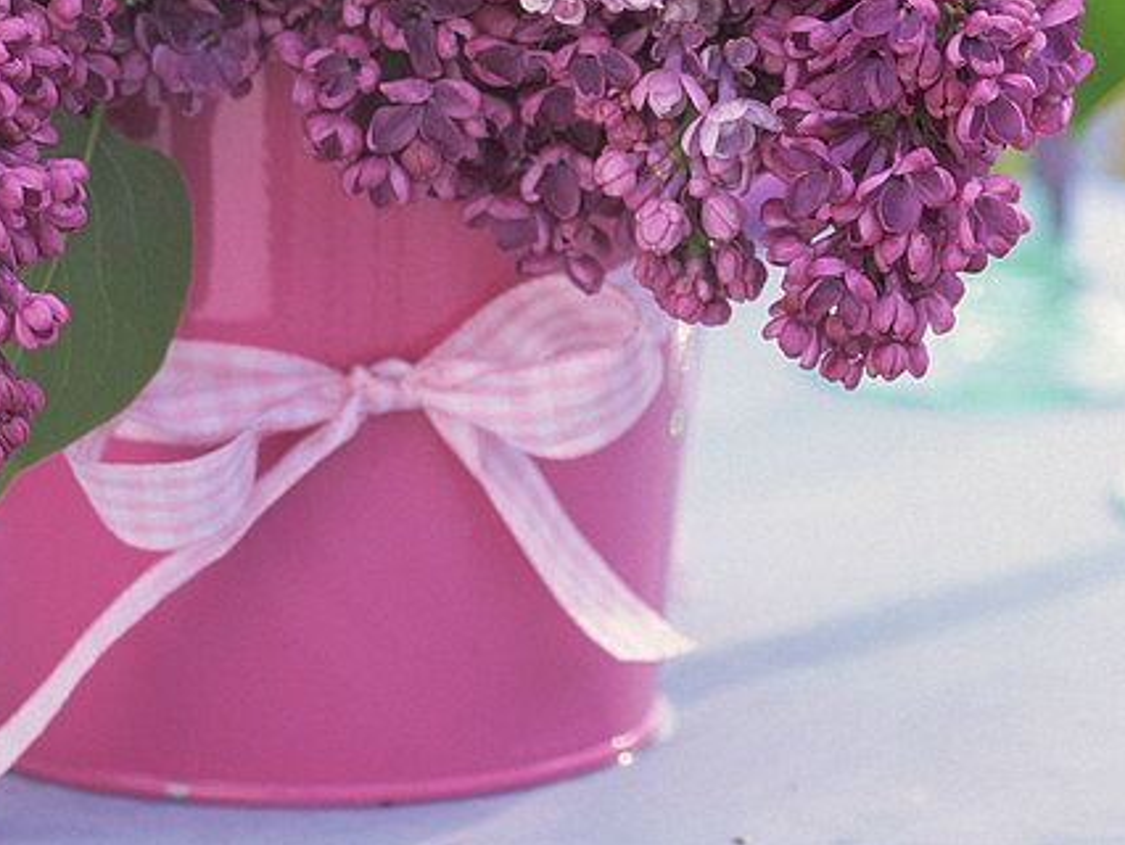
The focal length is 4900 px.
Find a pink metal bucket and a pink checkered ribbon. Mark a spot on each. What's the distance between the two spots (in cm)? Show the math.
Pink metal bucket: at (339, 558), depth ≈ 74.2 cm
Pink checkered ribbon: at (223, 497), depth ≈ 73.4 cm
Offset in the image plane ≈ 2.0 cm
Depth offset = 74.2 - 73.4 = 0.8 cm
Total distance = √(offset in the image plane² + depth offset²) = √(2.0² + 0.8²) = 2.2 cm
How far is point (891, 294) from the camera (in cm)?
65.4
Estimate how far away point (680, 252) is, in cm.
68.2
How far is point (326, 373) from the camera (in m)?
0.735
